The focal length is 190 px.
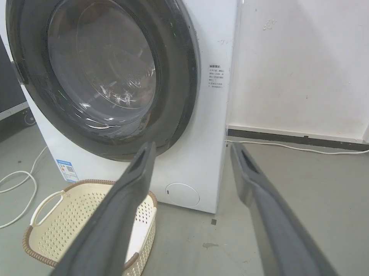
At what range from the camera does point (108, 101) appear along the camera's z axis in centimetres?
52.7

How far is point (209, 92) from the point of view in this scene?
0.399m

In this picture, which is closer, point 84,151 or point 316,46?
point 84,151

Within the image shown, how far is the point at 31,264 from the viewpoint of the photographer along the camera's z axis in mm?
521

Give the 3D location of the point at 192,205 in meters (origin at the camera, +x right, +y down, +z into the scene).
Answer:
(0.026, 0.224, 0.620)

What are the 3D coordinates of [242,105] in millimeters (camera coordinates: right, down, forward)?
(296, -164, 950)

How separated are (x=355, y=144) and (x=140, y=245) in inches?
41.99

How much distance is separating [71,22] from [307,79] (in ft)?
2.915

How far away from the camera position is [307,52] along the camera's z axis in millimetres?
758

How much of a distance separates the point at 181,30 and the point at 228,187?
0.609 metres

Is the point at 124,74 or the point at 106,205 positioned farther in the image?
the point at 124,74

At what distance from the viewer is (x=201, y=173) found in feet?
1.735

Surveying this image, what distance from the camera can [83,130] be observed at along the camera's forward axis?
1.701ft

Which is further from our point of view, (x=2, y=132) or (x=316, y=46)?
(x=2, y=132)

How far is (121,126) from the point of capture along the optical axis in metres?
0.497

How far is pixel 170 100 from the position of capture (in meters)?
0.383

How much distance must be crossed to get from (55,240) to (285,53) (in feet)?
3.474

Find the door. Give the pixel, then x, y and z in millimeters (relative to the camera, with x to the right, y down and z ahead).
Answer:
[104, 77], at (-210, -161, 491)
